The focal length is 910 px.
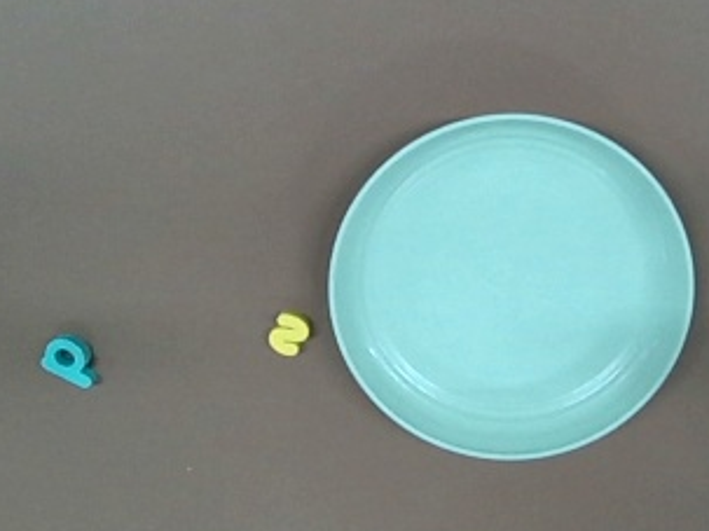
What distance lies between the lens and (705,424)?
0.518m

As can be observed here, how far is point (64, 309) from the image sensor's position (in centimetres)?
55.3

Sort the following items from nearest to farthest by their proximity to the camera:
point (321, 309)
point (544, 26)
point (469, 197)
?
1. point (544, 26)
2. point (469, 197)
3. point (321, 309)

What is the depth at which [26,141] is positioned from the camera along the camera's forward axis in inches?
20.63

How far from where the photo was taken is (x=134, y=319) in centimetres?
54.9

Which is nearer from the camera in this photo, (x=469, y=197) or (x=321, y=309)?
(x=469, y=197)

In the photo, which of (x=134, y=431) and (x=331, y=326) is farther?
(x=134, y=431)

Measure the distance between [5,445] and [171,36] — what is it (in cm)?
27.7

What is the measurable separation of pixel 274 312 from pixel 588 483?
0.706ft

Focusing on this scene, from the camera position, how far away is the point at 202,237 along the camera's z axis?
0.527 metres

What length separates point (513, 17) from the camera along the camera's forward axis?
465 millimetres

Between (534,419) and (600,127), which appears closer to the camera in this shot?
(600,127)

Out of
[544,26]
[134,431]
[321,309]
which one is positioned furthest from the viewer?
[134,431]

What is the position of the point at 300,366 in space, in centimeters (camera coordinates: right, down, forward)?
(-3.1, 5.9, 54.3)

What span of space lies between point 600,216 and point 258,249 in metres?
0.193

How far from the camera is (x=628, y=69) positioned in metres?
0.464

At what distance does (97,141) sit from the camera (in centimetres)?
51.8

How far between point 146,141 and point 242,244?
0.077 m

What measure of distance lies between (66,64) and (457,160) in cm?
21.7

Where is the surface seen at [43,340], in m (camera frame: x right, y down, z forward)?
(-0.182, 0.044, 0.561)

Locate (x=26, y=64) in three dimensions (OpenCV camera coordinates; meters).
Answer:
(-0.175, -0.109, 0.510)

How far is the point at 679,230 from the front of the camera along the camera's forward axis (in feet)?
1.517

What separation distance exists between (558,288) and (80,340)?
11.05 inches
